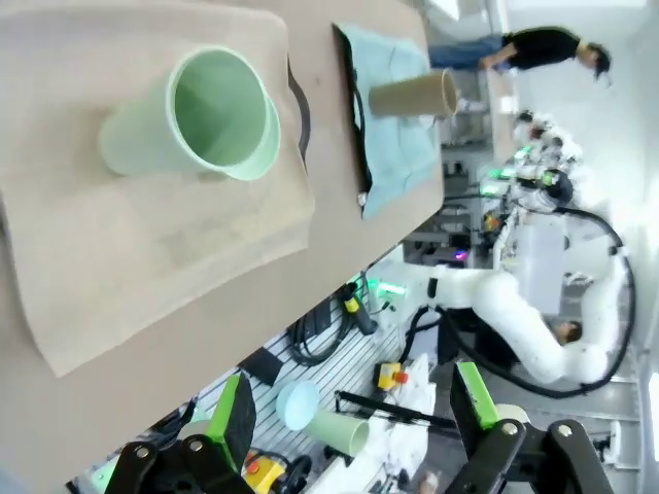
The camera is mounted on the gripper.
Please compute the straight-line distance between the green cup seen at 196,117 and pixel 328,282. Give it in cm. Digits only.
41.0
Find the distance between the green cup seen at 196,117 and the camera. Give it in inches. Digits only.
11.1
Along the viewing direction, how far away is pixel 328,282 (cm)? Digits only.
64.4
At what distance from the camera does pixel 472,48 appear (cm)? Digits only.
210.7
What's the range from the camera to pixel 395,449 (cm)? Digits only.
110.5
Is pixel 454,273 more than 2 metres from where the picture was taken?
No.
